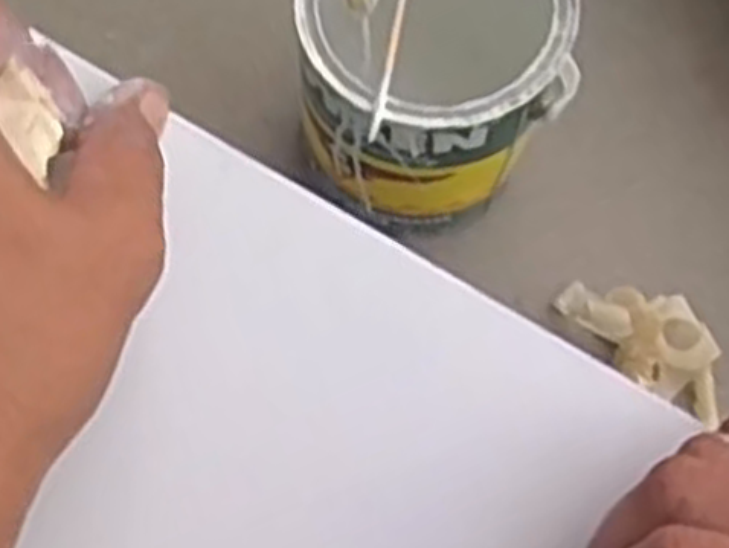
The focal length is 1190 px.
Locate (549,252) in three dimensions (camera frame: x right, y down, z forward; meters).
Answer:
(0.132, -0.016, 0.868)

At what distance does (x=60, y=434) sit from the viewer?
232mm

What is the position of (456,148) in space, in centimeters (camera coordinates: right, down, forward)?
(5.4, -7.4, 70.7)

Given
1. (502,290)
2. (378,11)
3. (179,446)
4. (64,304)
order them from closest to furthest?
(64,304), (179,446), (378,11), (502,290)

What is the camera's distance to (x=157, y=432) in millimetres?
313

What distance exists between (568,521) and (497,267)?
1.801 feet

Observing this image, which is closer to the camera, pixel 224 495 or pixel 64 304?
pixel 64 304

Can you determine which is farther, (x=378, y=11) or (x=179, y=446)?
(x=378, y=11)

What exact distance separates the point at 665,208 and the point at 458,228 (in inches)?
6.13

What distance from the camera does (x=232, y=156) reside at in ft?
1.037

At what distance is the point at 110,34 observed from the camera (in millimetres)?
921

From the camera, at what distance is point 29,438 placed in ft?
0.745

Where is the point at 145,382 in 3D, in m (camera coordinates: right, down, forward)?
(-0.057, 0.028, 0.312)

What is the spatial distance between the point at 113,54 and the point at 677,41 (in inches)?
17.22

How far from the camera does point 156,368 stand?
0.312 m

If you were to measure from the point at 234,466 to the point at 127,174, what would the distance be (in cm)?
8.8

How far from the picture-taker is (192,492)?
31.5cm

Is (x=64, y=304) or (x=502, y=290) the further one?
(x=502, y=290)

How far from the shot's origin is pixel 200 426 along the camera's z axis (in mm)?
314

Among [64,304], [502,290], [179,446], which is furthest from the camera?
[502,290]

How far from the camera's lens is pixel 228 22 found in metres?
0.911
